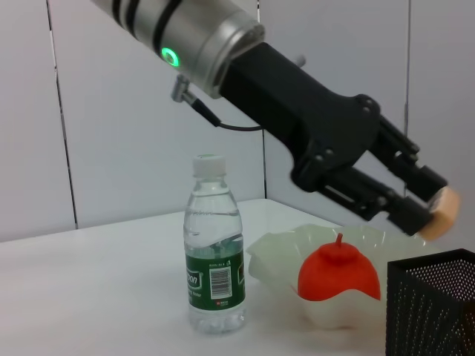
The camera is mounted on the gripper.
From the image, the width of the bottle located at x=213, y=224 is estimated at 5.7 cm.
